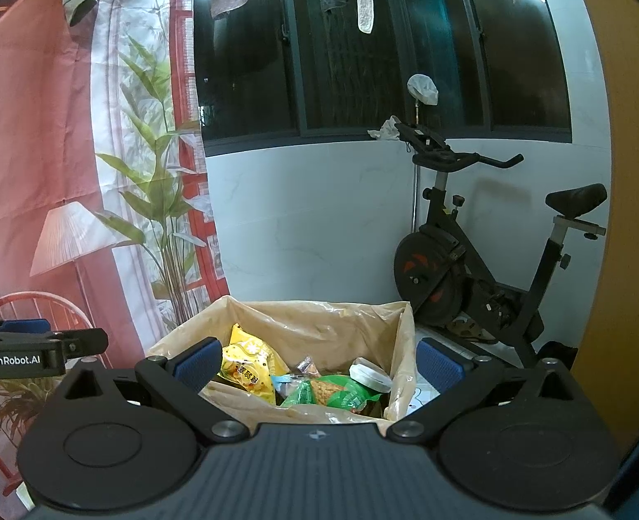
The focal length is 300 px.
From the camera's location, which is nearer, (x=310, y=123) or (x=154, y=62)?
(x=154, y=62)

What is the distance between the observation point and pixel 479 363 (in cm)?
8.1

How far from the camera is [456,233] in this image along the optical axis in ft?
4.01

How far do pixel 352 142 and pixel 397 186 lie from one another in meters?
0.36

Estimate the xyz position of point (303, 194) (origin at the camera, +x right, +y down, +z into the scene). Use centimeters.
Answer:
(-7.3, -29.7, 137.6)

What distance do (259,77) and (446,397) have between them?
1.58 meters

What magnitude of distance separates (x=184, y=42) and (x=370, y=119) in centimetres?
113.3

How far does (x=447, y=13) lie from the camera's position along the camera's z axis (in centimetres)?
128.8

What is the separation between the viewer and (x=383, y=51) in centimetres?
152.8

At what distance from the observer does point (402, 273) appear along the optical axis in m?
1.57

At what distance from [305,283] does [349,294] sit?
0.897 feet

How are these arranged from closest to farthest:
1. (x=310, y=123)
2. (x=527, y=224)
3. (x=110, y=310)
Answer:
(x=110, y=310) → (x=527, y=224) → (x=310, y=123)

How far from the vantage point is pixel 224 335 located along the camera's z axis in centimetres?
46.2

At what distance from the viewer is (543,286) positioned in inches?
34.75

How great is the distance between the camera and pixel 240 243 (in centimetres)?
127.4

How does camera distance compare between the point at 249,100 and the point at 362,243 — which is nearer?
the point at 249,100

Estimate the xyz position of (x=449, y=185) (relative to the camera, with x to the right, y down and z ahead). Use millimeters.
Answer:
(661, -378, 1437)

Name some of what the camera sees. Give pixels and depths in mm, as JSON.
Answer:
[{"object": "yellow snack packet", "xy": [248, 363], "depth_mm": 404}, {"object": "exercise bike", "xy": [477, 272], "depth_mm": 1158}, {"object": "green packet", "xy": [332, 394], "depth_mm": 305}, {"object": "round white tub", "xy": [370, 375], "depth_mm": 336}, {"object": "open brown paper bag", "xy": [320, 317], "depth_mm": 438}]
